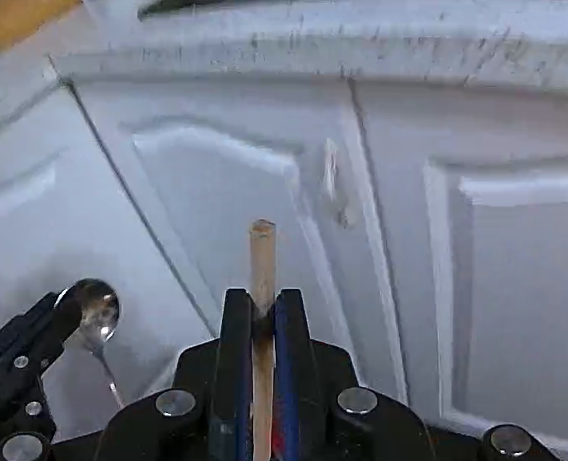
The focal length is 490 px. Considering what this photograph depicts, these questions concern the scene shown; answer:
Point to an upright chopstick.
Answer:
(261,381)

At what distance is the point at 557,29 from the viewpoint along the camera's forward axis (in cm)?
26.2

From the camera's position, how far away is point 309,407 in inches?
3.43

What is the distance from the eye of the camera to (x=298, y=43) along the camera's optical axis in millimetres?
370

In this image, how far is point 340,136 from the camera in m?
0.453

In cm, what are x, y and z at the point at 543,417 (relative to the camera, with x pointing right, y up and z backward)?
(37.4, -27.7, -60.5)

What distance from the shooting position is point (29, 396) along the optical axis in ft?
0.631

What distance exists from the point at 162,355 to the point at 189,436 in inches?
36.09

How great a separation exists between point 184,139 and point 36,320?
40.3cm

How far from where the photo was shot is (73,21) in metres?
0.732

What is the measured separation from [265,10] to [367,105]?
0.134m

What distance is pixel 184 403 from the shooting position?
0.085 meters

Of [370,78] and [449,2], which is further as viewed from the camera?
[370,78]

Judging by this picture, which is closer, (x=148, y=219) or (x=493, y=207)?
(x=493, y=207)

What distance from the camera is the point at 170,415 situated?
0.081 meters

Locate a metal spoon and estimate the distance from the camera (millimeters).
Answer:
(96, 313), 246 millimeters

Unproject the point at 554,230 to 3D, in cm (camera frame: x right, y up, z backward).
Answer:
(24.0, -0.6, -39.2)

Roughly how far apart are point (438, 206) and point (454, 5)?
7.56 inches

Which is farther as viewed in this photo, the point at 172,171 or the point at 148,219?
the point at 148,219
